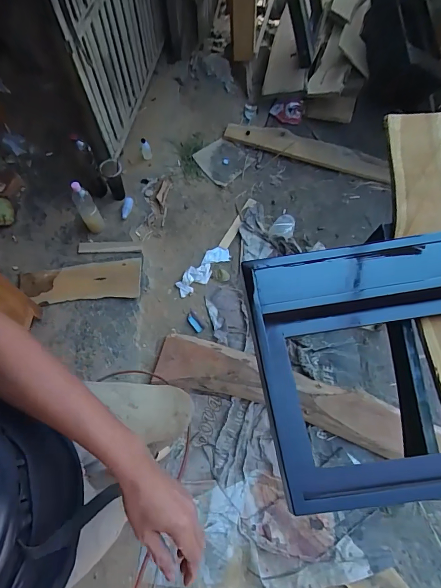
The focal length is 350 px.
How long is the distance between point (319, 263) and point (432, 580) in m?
1.163

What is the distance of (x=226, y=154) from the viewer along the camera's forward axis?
1781 millimetres

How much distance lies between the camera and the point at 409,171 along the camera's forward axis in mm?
862

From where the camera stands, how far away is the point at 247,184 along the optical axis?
176.4cm

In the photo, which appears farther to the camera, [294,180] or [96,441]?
[294,180]

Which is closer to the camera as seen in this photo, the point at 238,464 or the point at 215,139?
the point at 238,464

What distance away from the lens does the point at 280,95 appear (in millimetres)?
1843

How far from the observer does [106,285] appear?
1.428 metres

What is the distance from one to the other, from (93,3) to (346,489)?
1613mm

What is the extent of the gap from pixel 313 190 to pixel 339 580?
158.3 cm

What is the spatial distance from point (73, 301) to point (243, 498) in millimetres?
994

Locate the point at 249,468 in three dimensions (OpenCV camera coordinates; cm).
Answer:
(10.3, 64.3, 125.8)

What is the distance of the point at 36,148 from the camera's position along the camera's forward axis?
1666 millimetres

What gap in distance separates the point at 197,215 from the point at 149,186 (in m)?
0.254

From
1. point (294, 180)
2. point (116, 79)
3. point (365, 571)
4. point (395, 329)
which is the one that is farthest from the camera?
point (294, 180)

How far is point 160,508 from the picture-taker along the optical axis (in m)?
0.392

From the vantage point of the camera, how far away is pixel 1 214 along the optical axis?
1.501m

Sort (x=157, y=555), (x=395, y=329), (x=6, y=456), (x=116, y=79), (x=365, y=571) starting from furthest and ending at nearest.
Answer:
(x=116, y=79), (x=365, y=571), (x=395, y=329), (x=157, y=555), (x=6, y=456)

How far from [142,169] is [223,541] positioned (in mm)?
1546

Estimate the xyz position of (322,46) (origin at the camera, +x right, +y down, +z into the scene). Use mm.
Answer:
(473, -1163, 1837)

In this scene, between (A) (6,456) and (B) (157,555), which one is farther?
(B) (157,555)

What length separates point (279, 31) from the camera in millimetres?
2041

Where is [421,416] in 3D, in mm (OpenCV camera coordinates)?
(358, 223, 649)
